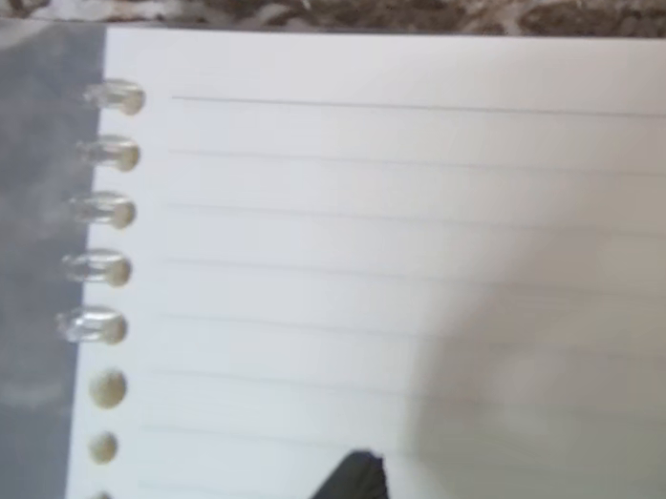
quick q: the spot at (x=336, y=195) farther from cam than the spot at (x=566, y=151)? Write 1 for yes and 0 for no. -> 1
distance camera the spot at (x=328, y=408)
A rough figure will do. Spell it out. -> Thirteen centimetres
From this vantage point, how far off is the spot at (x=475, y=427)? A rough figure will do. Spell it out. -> Twelve centimetres
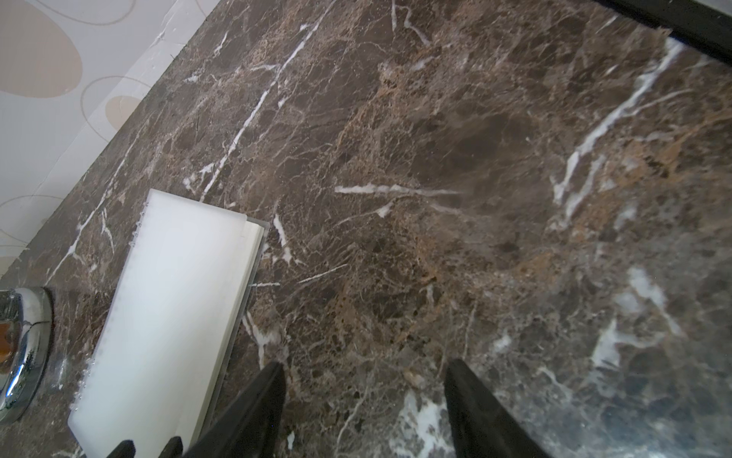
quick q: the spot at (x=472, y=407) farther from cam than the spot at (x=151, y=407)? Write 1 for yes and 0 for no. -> 0
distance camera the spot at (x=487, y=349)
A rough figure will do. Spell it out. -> Thirteen centimetres
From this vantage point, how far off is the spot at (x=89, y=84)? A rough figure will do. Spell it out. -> Thirty-three centimetres
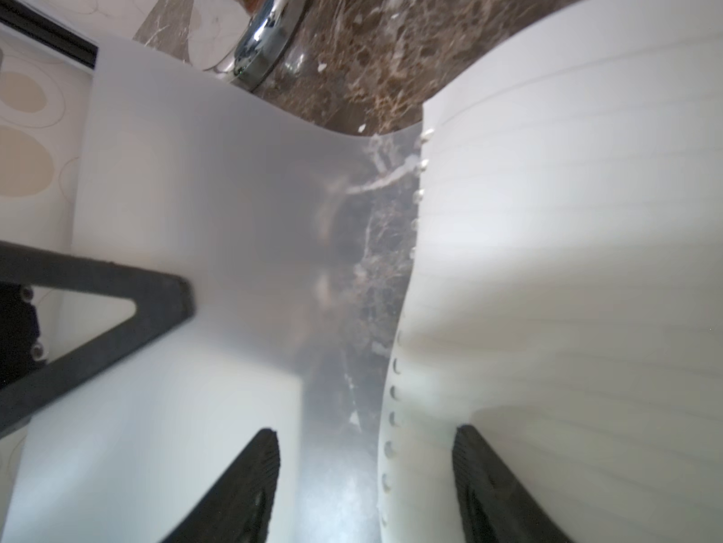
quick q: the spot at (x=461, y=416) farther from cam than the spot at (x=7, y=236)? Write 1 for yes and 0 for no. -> 0
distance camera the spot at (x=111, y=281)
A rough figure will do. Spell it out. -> Ten centimetres
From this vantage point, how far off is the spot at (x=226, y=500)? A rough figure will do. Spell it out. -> Seven centimetres
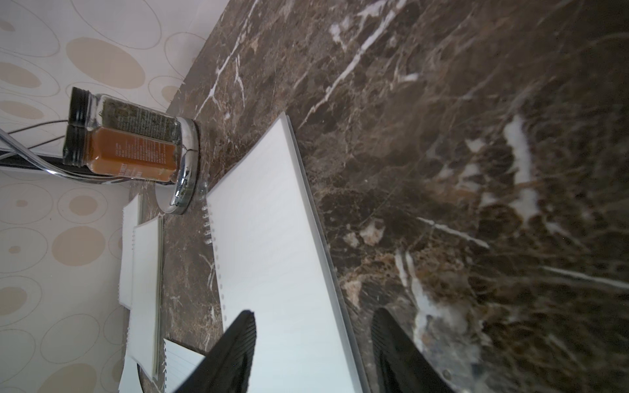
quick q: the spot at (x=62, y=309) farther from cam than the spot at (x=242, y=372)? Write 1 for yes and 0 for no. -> 1
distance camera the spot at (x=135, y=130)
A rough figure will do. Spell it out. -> Twenty-nine centimetres
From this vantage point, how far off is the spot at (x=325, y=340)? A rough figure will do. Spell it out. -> Fourteen centimetres
